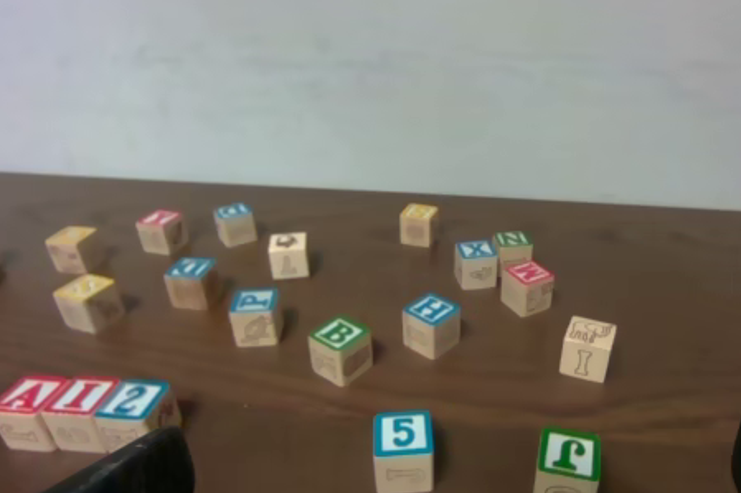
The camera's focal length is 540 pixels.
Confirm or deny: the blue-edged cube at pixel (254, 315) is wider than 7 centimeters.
No.
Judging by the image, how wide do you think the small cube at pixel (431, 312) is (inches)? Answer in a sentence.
The physical width of the small cube at pixel (431, 312) comes out to 1.5 inches.
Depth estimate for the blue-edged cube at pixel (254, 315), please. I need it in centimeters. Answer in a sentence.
Along the camera's viewing axis, the blue-edged cube at pixel (254, 315) is 36.7 centimeters out.
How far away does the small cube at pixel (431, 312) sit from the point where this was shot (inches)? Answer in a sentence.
Looking through the camera, the small cube at pixel (431, 312) is about 14.4 inches away.
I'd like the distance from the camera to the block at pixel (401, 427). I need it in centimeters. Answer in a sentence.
In camera coordinates, the block at pixel (401, 427) has a depth of 27.9 centimeters.
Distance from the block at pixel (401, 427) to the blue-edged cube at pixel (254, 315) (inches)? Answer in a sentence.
The vector from the blue-edged cube at pixel (254, 315) to the block at pixel (401, 427) has a length of 5.9 inches.
